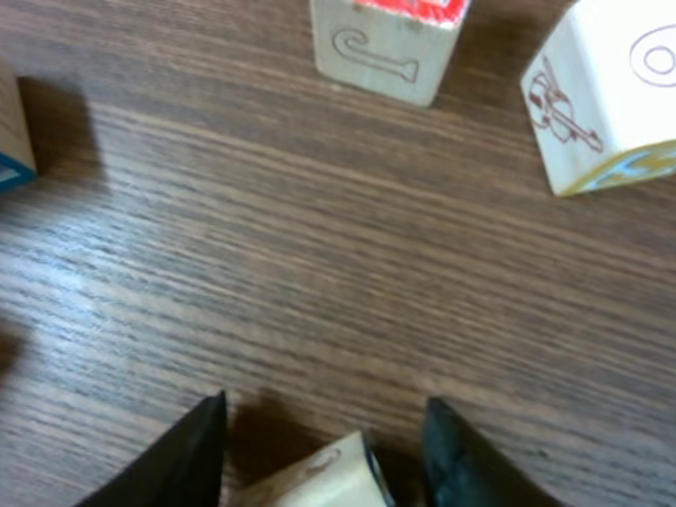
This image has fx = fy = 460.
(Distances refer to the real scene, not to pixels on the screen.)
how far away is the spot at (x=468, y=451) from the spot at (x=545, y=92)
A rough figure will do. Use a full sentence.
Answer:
The spot at (x=545, y=92) and the spot at (x=468, y=451) are 8 cm apart.
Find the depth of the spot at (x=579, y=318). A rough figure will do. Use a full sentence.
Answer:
Measured from the camera, the spot at (x=579, y=318) is 10 cm away.
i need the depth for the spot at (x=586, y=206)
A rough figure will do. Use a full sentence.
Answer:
From the lens, the spot at (x=586, y=206) is about 11 cm away.
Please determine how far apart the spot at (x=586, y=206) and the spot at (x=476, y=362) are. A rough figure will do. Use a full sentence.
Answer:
distance from the spot at (x=586, y=206) to the spot at (x=476, y=362) is roughly 5 cm
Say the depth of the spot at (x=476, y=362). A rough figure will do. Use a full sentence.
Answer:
The z-distance from the camera to the spot at (x=476, y=362) is 10 cm.
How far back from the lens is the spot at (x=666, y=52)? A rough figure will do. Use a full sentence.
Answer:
The spot at (x=666, y=52) sits 8 cm from the camera.
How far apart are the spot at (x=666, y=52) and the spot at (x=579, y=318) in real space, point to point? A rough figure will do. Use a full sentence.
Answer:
From the spot at (x=666, y=52) to the spot at (x=579, y=318) it is 6 cm.
